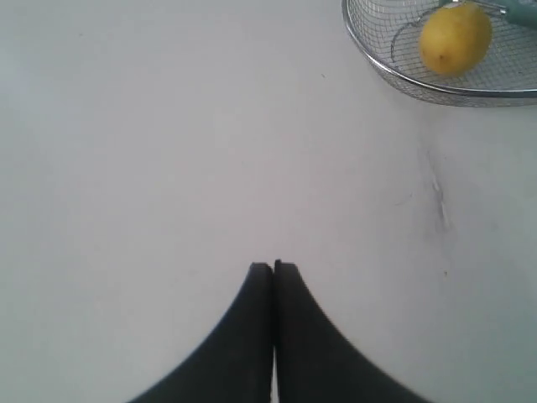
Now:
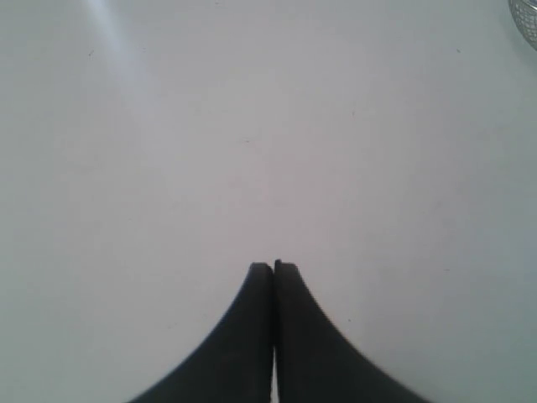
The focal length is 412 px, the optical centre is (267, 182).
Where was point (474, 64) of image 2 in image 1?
[340, 94]
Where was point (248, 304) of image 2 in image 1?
on the gripper
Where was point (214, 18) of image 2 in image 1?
[90, 58]
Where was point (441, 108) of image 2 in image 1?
[318, 149]
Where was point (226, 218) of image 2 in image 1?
[152, 301]
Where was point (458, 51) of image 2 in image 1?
[326, 80]
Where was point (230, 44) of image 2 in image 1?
[114, 93]
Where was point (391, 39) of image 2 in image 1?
[268, 71]
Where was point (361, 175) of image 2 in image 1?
[260, 232]
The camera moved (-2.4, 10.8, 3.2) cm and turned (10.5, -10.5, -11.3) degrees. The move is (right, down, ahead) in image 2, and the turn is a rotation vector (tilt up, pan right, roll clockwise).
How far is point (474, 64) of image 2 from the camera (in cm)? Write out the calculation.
Same point in image 1: (340, 94)
Lens distortion: small
With the camera's turn undone = (340, 94) rotated by (-10.5, 10.5, 11.3) degrees = (428, 192)
Shift in y = 192 - 64 = 128 px
Pixels from centre = 192 - 182 = 10 px
Depth = (focal length * move down - pixels from centre * move ahead) / shift = (412 * 10.8 - 10 * 3.2) / 128 = (4449.6 - 32) / 128 = 4417.6 / 128 = 34.5 cm
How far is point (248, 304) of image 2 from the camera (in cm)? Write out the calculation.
Same point in image 1: it moves with the camera, so can't triangulate
Depth by eye: about 9.1 cm
